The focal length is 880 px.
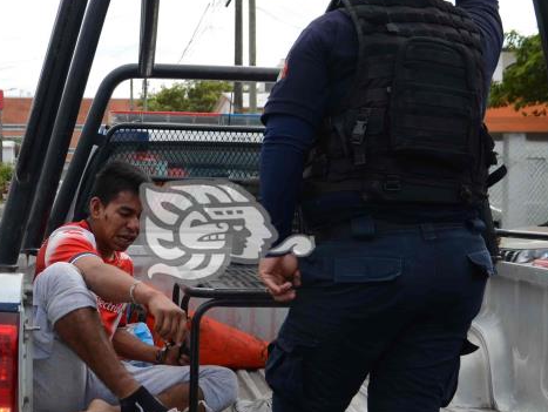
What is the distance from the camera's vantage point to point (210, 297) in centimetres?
322

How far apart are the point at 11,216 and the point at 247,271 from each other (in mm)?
1826

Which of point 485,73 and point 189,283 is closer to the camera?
point 485,73

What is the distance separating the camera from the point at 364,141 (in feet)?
7.44

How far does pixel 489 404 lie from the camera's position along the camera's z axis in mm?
3624

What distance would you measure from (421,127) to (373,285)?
42cm

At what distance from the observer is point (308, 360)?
7.62ft

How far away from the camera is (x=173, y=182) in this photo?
14.3 feet

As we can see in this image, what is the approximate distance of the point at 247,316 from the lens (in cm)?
455

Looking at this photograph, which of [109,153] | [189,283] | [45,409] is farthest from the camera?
[109,153]

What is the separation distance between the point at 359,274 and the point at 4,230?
100 centimetres

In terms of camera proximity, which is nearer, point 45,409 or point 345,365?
point 345,365

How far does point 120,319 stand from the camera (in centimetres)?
404

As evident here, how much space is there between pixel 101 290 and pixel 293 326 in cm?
104

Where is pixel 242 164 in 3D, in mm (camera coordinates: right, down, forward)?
(-167, -216, 4666)

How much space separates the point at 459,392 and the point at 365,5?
196 cm

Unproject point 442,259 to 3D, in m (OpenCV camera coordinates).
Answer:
(0.44, 0.14, 2.31)

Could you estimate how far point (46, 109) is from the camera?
2.48m

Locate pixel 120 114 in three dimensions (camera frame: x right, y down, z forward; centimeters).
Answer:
(-93, -56, 535)

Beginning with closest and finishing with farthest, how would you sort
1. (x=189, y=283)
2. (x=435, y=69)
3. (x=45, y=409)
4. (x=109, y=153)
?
(x=435, y=69) → (x=45, y=409) → (x=189, y=283) → (x=109, y=153)

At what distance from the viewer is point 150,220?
3.79 metres

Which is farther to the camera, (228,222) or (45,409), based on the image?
(228,222)

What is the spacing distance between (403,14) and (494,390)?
1.86 metres
